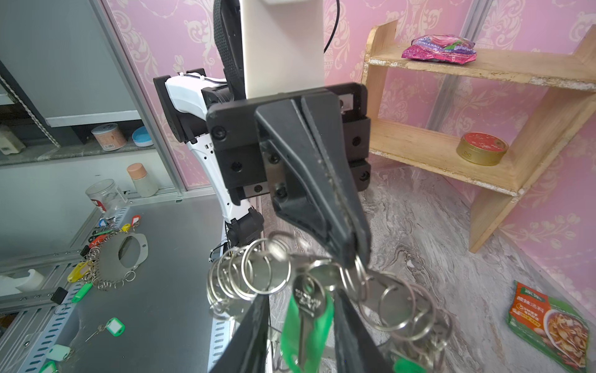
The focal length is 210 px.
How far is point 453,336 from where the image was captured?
0.45m

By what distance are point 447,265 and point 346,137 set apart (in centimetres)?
61.6

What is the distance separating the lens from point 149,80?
593mm

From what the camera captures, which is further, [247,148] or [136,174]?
[136,174]

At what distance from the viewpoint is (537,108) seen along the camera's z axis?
1.639 ft

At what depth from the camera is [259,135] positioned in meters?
0.11

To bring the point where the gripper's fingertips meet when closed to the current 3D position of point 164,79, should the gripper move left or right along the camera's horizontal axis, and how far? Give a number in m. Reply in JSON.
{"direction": "left", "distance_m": 0.237}

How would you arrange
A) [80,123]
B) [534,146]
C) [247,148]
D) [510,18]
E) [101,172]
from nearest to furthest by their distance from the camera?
[247,148] → [534,146] → [510,18] → [80,123] → [101,172]

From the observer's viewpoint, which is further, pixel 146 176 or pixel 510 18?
pixel 146 176

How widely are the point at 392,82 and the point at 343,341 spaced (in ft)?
2.69

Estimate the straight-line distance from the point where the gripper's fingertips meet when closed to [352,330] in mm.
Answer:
32

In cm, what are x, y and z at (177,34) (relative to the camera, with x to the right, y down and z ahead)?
(-32.2, -36.0, 54.8)

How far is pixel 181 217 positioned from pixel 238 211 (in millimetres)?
339

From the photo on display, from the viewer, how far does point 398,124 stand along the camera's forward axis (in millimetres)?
698

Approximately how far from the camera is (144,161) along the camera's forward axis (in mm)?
765

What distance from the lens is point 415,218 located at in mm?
689

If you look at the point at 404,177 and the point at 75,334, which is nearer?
the point at 75,334

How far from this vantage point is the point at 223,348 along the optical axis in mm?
443

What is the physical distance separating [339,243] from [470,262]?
0.70 m

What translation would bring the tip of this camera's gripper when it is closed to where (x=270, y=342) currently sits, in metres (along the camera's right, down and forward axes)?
(-0.061, 0.266, 0.347)

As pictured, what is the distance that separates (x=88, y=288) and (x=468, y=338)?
90.6cm

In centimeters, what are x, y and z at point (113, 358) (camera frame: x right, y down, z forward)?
(-38.5, 34.2, 43.2)

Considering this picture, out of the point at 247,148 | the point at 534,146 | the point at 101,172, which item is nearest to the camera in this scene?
the point at 247,148

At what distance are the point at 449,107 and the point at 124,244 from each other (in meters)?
1.19

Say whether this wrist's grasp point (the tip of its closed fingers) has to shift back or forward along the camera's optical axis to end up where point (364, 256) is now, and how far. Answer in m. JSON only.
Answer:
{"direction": "back", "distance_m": 0.029}

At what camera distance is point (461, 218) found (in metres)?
0.69

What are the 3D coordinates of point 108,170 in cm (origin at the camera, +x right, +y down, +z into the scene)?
(-70.5, -4.1, 77.0)
